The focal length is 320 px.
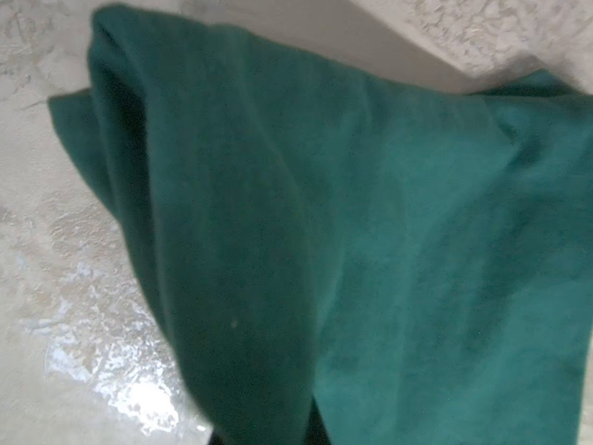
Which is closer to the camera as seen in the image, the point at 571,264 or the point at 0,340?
the point at 0,340

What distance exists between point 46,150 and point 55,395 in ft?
0.385

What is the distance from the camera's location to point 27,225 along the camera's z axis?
14.6 cm

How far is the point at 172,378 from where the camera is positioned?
0.170m

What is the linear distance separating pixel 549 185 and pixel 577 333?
79 millimetres

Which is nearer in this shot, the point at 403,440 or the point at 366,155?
the point at 366,155

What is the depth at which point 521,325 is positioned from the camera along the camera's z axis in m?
0.185

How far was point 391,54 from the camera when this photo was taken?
16.6 centimetres

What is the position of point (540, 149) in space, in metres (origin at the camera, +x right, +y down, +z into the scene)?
(0.125, -0.036, 0.173)

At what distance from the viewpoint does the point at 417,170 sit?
0.517 feet

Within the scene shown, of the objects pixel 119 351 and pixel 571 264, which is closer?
pixel 119 351

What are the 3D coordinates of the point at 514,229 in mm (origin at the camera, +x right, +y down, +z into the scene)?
(113, 2, 178)

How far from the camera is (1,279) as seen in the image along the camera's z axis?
0.148m

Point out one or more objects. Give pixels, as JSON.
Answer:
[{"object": "green t-shirt", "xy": [370, 234]}]

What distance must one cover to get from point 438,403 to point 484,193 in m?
0.104

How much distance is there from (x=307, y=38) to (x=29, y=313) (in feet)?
0.632

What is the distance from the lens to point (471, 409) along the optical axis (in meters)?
0.185

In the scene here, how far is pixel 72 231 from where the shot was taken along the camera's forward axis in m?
0.150
